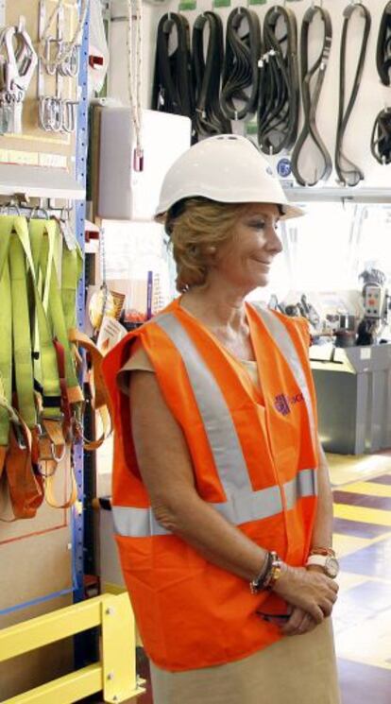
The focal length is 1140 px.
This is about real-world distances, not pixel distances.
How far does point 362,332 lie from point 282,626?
697 centimetres

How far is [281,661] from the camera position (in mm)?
2137

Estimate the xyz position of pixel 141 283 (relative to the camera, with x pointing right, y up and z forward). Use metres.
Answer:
(-0.20, 0.26, 4.26)

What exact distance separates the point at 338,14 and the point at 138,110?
4742 millimetres

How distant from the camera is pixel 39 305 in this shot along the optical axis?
10.9ft

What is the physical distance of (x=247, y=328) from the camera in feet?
7.54

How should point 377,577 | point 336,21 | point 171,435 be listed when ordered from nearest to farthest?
point 171,435, point 377,577, point 336,21

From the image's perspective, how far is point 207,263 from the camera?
2195mm

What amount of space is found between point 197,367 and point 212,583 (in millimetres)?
396

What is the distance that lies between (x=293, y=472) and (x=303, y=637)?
31cm

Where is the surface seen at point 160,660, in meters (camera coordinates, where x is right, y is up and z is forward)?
(-0.07, -0.57, 2.12)

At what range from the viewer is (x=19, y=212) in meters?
3.42

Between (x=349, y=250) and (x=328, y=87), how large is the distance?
1.46 metres

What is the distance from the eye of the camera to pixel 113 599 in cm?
383

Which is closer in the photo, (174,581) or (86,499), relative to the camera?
(174,581)

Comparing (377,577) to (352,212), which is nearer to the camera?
(377,577)

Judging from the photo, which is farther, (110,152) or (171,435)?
(110,152)

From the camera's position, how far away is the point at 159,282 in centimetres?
435

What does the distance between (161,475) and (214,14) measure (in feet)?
23.3

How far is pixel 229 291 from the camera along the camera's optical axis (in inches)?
87.4

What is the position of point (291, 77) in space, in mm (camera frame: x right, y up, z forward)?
(704, 2011, 8344)

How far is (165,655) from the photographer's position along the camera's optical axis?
6.90 feet

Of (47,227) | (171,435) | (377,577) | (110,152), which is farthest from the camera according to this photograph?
(377,577)
